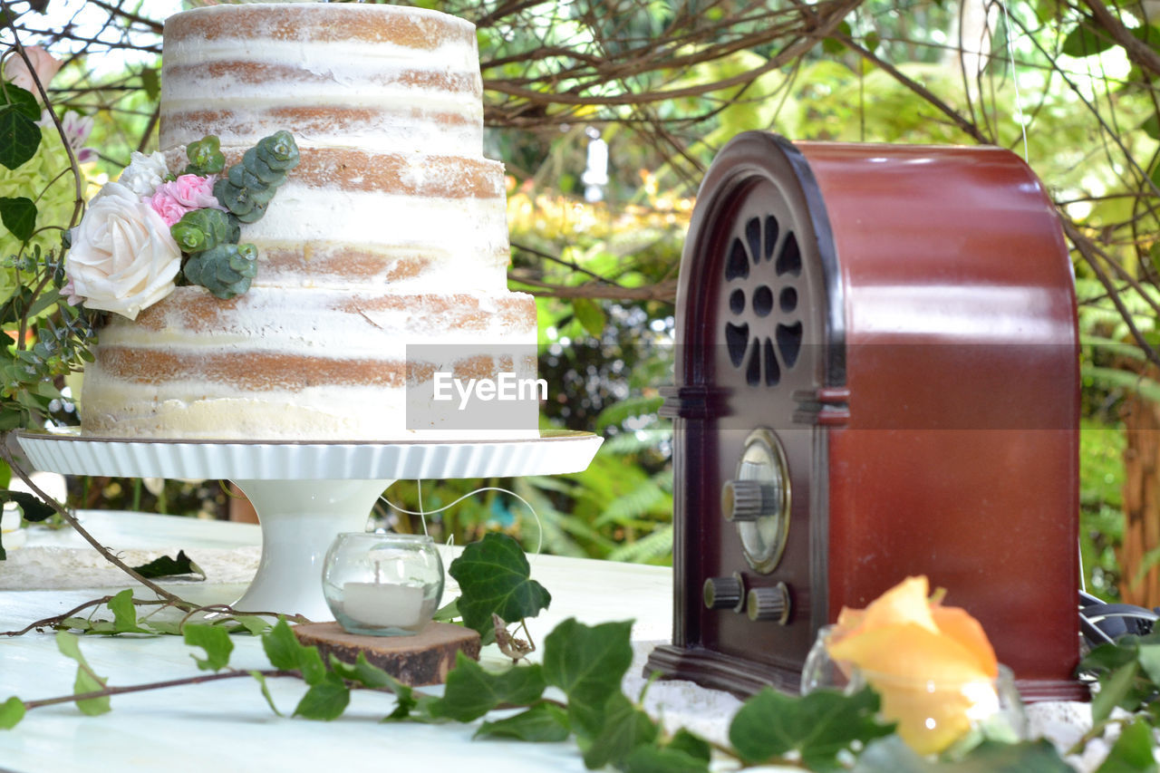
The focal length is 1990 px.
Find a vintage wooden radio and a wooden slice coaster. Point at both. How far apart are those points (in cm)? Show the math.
Vintage wooden radio: at (870, 406), depth ≈ 95.5 cm
Wooden slice coaster: at (396, 650), depth ≈ 99.8 cm
Gap in the image plane ≈ 26.2 cm
Depth gap = 99.8 - 95.5 = 4.3 cm
Total distance = √(gap in the image plane² + depth gap²) = √(26.2² + 4.3²) = 26.6 cm
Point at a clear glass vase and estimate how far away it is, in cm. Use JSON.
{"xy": [927, 702], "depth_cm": 79.9}
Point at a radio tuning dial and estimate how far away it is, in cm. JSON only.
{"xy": [760, 500], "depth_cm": 100.8}
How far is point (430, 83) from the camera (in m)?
1.244
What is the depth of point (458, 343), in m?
1.224
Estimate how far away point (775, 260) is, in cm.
101.3
